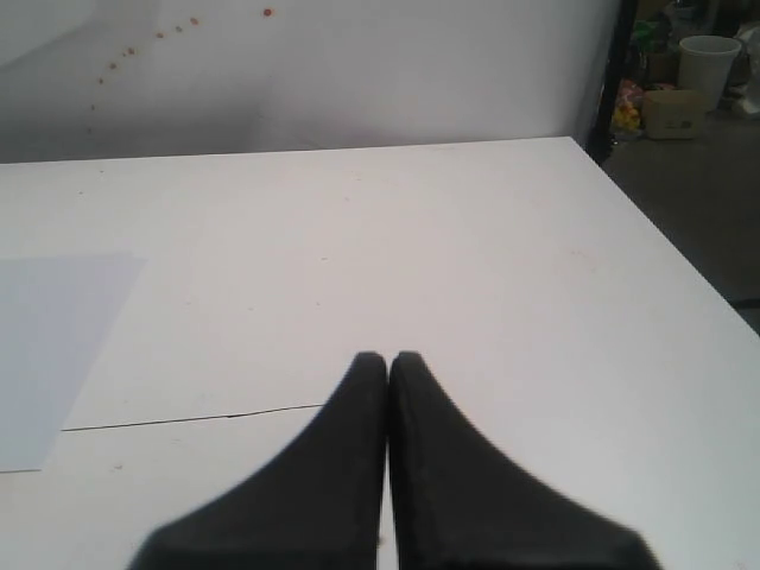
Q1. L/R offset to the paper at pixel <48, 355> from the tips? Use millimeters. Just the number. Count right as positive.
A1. -220

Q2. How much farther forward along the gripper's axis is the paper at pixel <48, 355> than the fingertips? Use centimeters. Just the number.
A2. 25.0

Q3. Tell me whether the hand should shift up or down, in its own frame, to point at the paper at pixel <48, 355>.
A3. down

